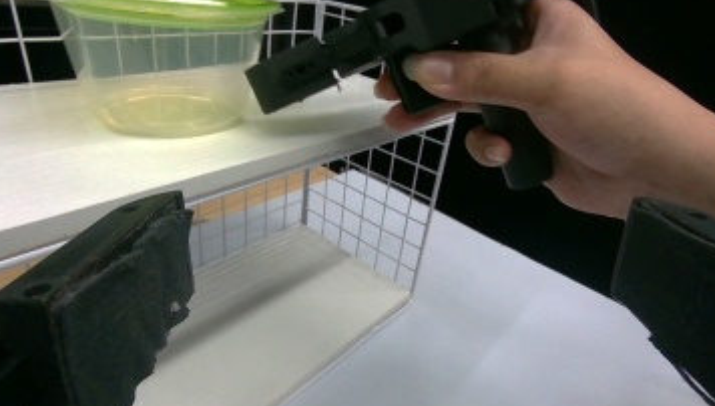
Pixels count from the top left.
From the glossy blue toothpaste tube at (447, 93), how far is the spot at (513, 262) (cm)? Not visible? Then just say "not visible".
not visible
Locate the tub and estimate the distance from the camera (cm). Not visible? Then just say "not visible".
(161, 53), 18.8 cm
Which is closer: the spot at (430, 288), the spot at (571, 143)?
The spot at (571, 143)
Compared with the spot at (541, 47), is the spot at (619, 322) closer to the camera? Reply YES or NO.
NO
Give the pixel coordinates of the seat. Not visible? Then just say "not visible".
not visible
